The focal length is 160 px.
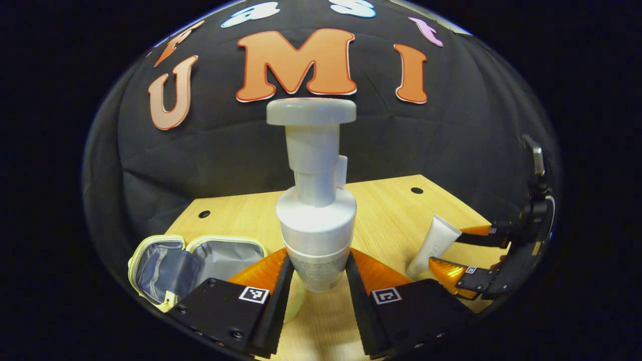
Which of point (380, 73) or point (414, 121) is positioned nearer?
point (380, 73)

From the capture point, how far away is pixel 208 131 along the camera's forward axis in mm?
441

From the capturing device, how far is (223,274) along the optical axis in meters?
0.281

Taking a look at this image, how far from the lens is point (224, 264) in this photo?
310 mm

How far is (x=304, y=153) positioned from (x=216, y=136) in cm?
56.0

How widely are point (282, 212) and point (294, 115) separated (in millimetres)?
59

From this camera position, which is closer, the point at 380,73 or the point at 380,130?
the point at 380,73

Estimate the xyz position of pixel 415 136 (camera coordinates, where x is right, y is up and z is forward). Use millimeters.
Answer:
(423, 239, 600)

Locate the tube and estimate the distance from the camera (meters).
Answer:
(434, 245), 0.195 meters

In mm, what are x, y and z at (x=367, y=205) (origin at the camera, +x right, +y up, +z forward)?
(169, -90, 554)

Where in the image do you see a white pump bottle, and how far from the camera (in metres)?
(314, 200), 0.085 metres

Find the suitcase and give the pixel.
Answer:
(195, 263)

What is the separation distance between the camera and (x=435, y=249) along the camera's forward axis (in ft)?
0.630

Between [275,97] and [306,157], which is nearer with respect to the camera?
[306,157]

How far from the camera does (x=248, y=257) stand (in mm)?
327

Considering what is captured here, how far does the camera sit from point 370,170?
26.67 inches

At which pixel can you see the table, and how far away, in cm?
(391, 206), 53.6 cm

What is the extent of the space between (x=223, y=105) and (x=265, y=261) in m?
0.542

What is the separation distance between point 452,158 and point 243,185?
3.657 ft

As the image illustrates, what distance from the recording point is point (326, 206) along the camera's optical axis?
0.087 m

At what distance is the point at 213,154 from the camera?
50.1cm
